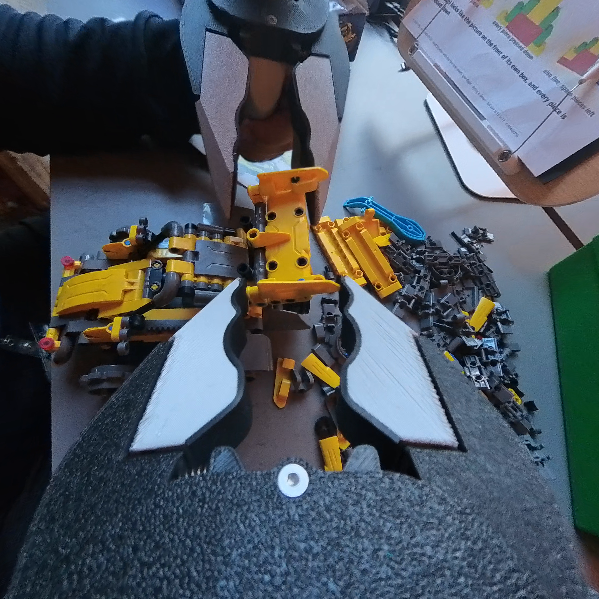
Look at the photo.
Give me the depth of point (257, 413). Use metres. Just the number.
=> 0.208
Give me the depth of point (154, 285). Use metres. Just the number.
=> 0.170
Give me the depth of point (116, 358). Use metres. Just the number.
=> 0.202
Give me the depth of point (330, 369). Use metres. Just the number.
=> 0.225
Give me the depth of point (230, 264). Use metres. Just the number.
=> 0.168
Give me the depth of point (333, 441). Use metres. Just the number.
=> 0.200
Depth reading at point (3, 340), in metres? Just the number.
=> 0.222
